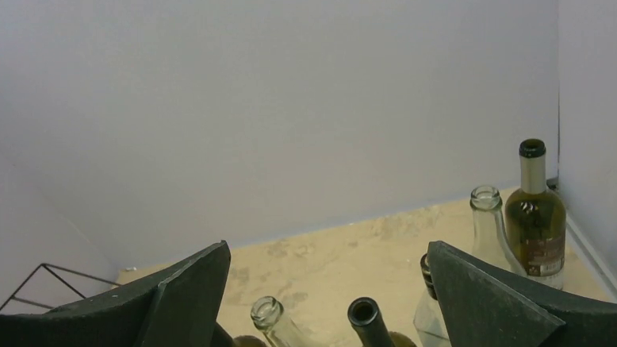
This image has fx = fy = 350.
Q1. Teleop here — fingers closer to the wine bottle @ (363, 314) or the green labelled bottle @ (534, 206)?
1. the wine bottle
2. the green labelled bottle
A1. 1.

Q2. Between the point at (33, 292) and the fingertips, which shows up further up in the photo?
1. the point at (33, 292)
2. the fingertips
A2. 2.

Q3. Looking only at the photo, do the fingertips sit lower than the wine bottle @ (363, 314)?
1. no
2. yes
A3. 1.

